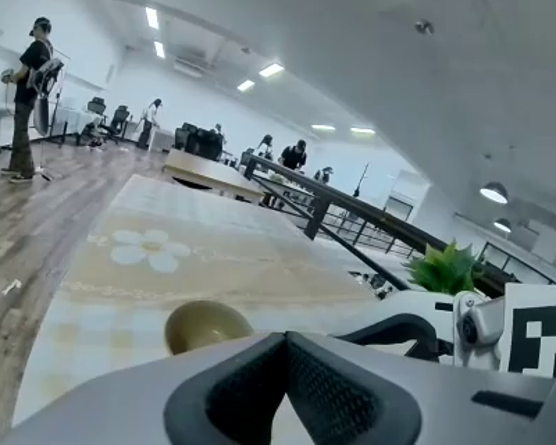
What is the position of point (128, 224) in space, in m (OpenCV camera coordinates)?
(-0.387, 0.003, 0.482)

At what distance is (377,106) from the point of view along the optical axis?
2750 millimetres

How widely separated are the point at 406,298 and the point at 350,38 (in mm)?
3026

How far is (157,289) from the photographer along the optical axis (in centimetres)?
33.9

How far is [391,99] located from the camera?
2628 mm

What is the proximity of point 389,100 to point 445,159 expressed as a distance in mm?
1934

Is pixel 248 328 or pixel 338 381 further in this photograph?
pixel 248 328

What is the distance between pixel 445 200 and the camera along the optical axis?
4.582 m

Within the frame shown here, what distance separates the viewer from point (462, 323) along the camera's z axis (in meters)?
0.109

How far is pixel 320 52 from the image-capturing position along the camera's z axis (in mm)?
2143

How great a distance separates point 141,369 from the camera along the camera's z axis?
0.064 metres

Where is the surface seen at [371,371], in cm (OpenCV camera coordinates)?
(3.6, 5.7, 6.5)

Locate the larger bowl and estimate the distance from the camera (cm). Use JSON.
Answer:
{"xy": [203, 327], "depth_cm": 28.4}

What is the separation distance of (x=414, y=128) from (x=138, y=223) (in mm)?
3967

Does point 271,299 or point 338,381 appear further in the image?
point 271,299

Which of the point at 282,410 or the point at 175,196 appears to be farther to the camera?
the point at 175,196

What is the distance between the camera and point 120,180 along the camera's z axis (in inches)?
113.63

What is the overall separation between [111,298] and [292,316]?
34.0 cm
